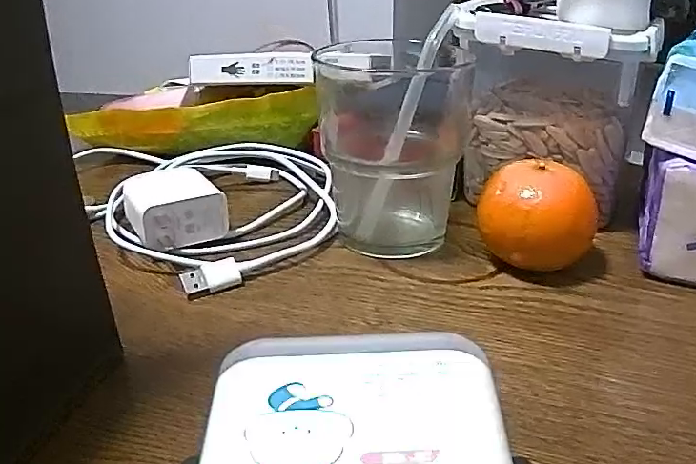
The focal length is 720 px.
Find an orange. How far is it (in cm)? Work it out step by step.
Position in the image: (535, 210)
Edge pixels: (477, 214), (598, 214)
Apparent span = 598 - 477 = 121 px
True span ≈ 6.4 cm
Distance from the camera = focal length * true span / apparent span = 720 * 6.4 / 121 = 38.1 cm
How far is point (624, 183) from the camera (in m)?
0.467
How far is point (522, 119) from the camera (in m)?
0.401
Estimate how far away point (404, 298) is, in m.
0.353
